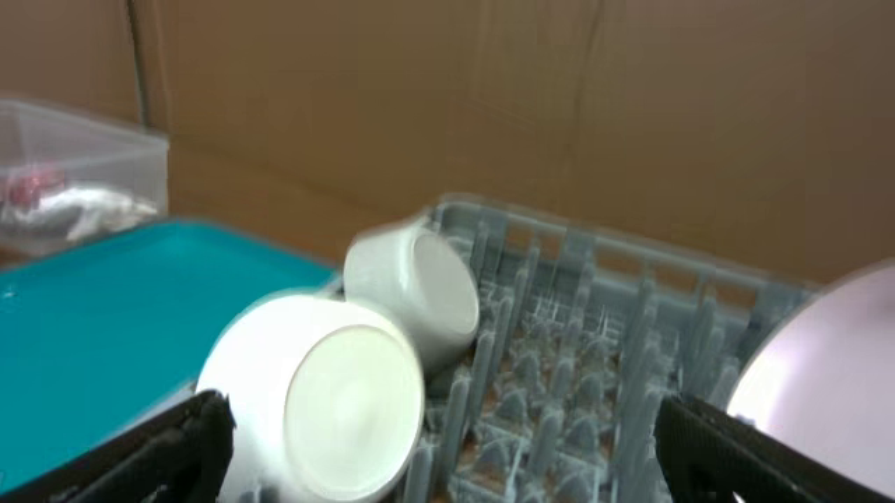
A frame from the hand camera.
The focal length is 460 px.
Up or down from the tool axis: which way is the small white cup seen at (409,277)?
Down
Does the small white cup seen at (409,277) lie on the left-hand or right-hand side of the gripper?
Left
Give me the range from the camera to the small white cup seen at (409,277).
30.0 cm
